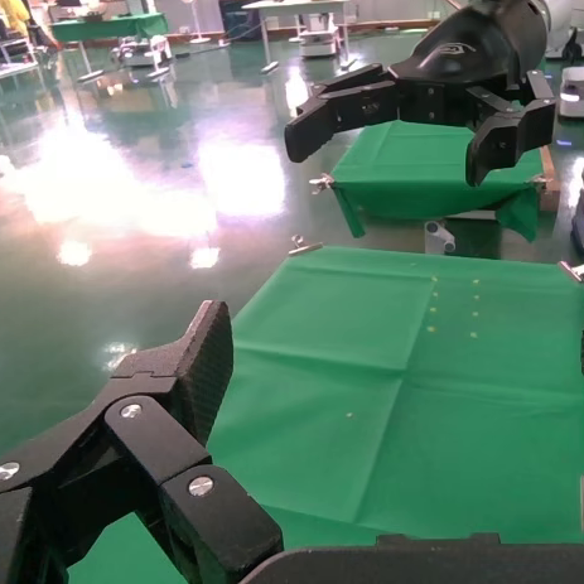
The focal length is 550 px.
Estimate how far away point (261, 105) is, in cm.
429.2
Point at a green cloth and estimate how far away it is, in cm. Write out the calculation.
Position in the image: (429, 168)
Edge pixels: (333, 178), (531, 183)
Apparent span = √((531 - 333)² + (183 - 178)²) = 198 px
Physical span ≈ 52.2 cm
Depth = focal length × physical span / apparent span = 550 × 52.2 / 198 = 145.0 cm
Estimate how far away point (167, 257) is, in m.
2.35
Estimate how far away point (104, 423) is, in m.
0.11
